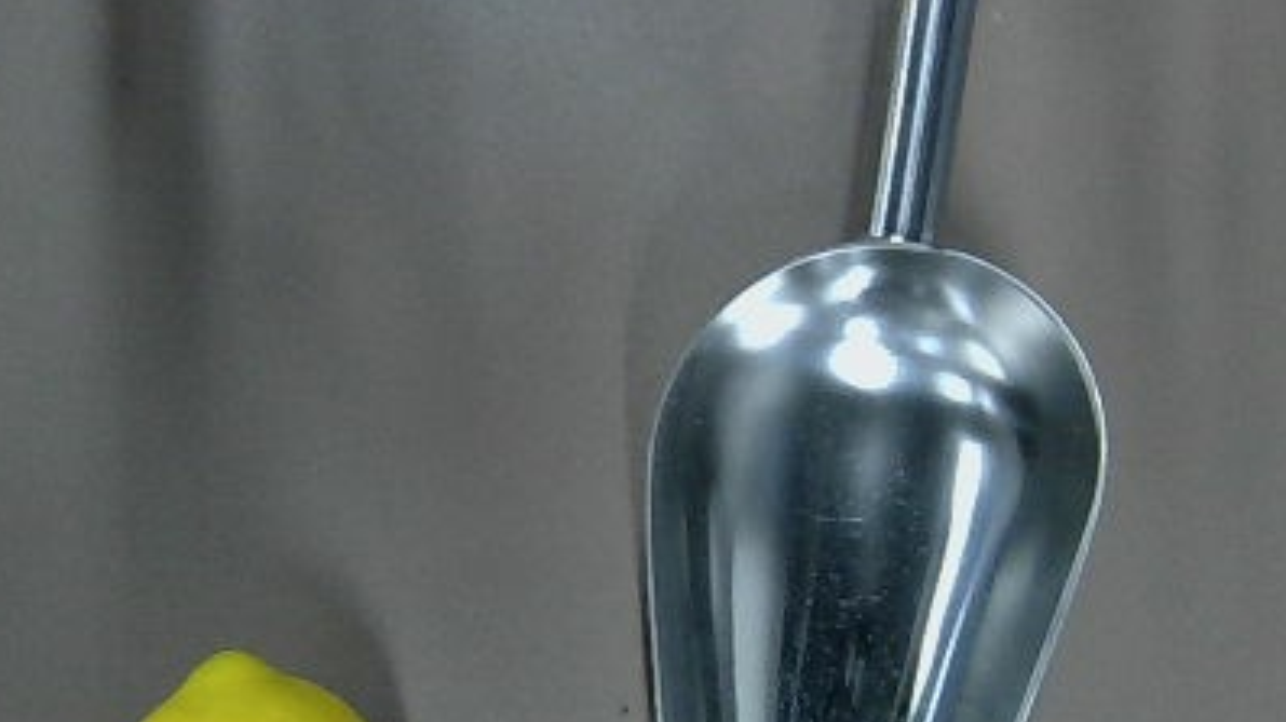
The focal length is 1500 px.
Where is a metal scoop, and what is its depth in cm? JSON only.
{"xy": [879, 438], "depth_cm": 32.5}
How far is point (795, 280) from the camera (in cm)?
31.7
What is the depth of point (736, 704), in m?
0.338
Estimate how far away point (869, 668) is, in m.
0.331
